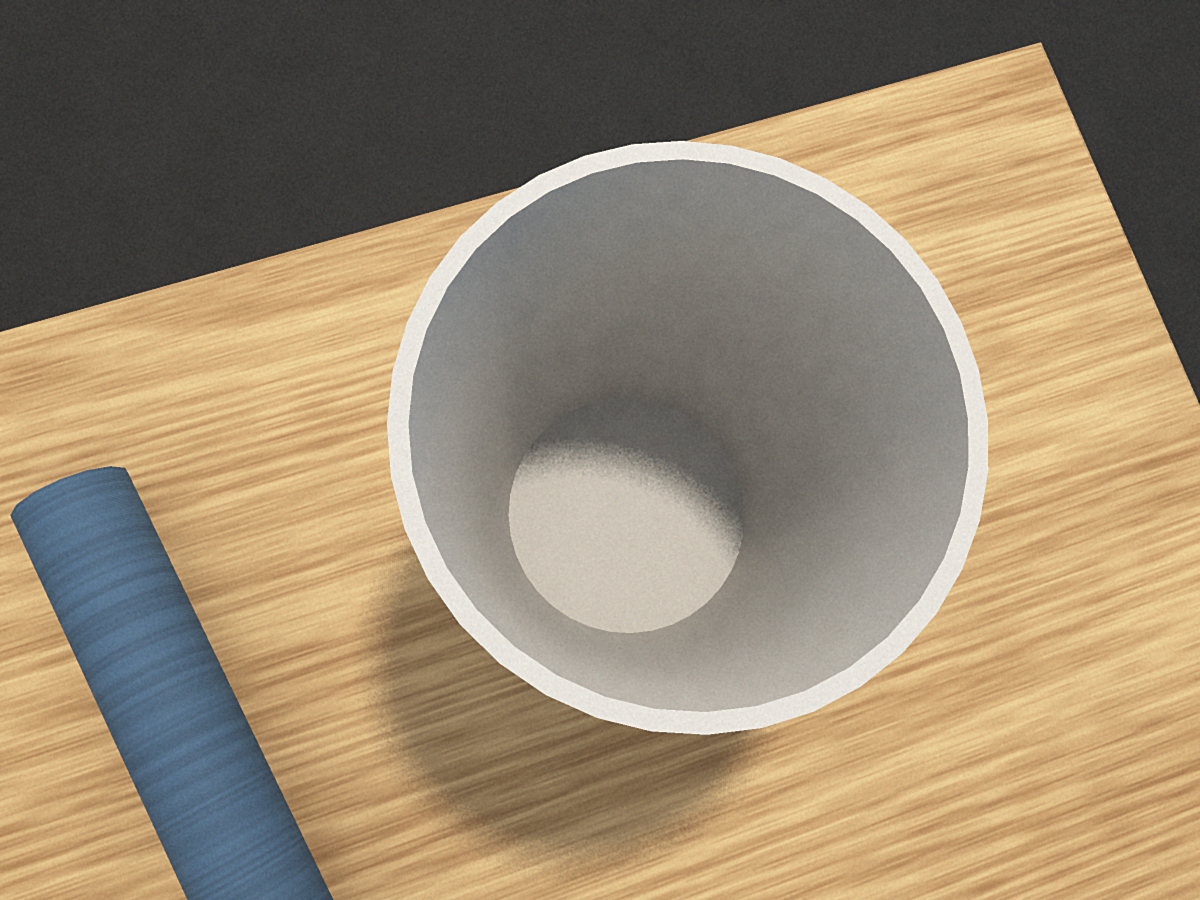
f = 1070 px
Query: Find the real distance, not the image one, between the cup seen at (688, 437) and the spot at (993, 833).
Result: Looks like 11.5 centimetres.
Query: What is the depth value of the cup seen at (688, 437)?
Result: Roughly 25.6 centimetres from the viewpoint.
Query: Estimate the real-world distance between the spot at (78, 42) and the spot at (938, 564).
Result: Around 136.8 centimetres.
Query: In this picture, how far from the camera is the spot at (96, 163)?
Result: It's about 122.2 centimetres away.
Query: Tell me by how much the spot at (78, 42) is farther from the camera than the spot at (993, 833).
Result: Around 100.2 centimetres deeper.
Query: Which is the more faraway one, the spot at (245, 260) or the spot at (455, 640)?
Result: That's the spot at (245, 260).
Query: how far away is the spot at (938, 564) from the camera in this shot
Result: Looks like 15.4 centimetres.
